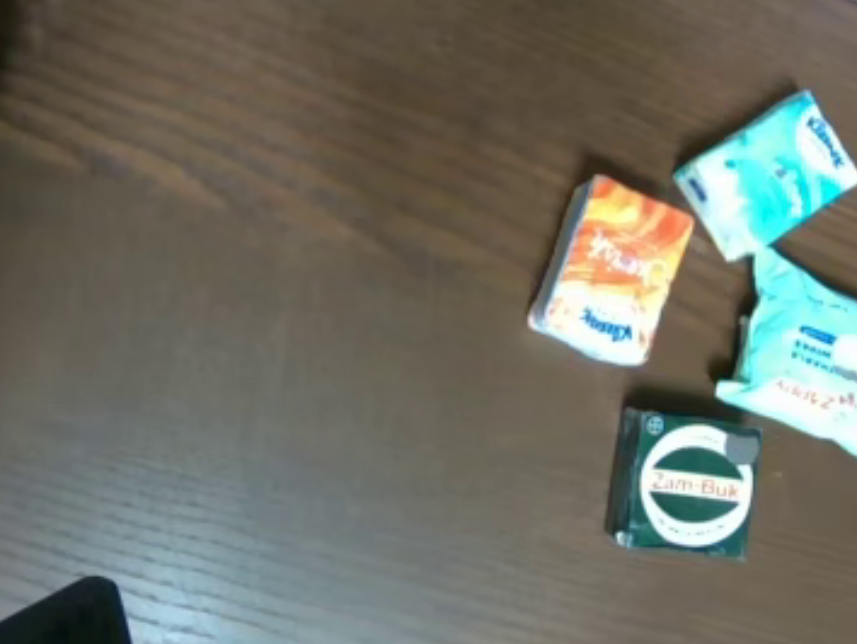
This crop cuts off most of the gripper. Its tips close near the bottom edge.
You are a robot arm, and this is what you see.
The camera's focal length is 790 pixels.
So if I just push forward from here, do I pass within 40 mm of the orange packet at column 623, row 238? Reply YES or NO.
NO

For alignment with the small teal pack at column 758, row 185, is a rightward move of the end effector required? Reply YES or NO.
YES

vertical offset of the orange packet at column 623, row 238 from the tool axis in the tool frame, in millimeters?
down by 39 mm

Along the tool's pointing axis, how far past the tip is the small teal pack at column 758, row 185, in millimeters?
292 mm

